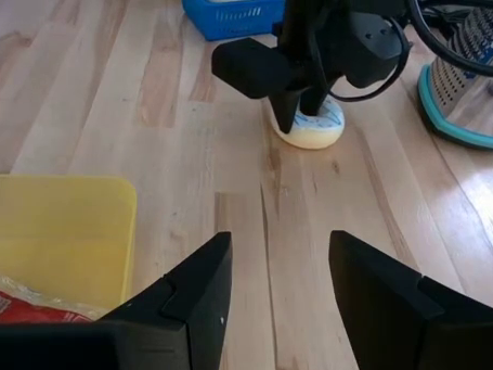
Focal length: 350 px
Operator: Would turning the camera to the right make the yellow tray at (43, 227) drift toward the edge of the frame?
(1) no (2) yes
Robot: 2
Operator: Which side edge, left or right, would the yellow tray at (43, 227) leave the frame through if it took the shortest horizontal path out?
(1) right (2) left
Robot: 2
